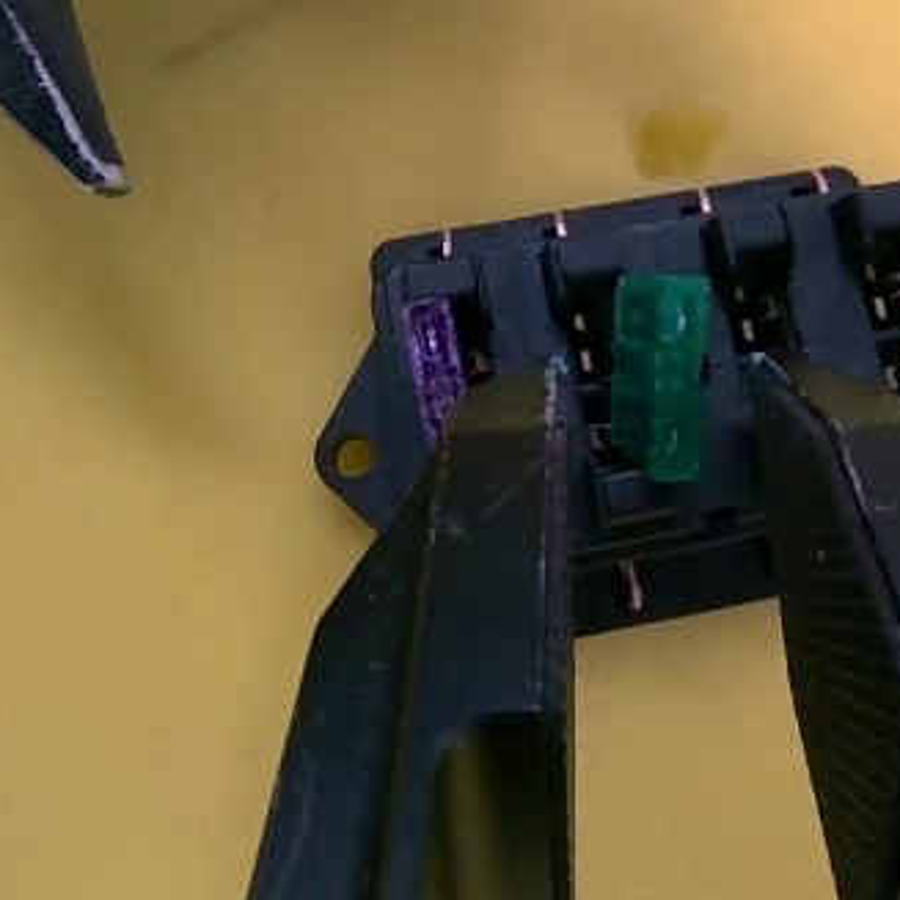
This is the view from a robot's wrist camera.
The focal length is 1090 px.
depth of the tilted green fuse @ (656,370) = 0.109 m
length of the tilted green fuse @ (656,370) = 0.021 m
